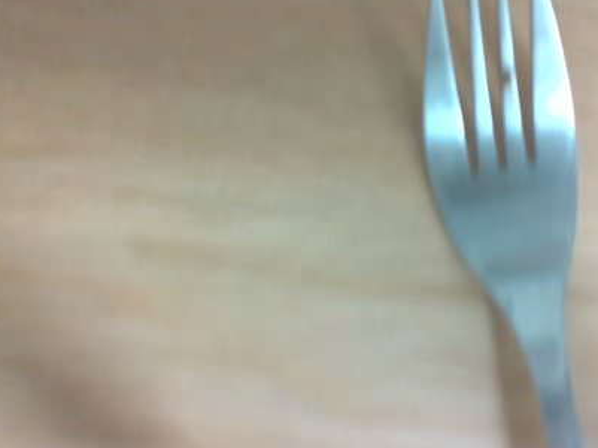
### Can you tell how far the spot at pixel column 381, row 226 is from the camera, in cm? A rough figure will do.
Approx. 19 centimeters

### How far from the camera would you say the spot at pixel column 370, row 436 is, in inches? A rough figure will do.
Approx. 7 inches

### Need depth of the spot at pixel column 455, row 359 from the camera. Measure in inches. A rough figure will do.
Approx. 7 inches

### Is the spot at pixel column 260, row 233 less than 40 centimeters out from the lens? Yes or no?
Yes

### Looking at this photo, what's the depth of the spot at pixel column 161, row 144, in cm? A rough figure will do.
Approx. 19 centimeters

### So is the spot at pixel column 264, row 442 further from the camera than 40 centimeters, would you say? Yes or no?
No

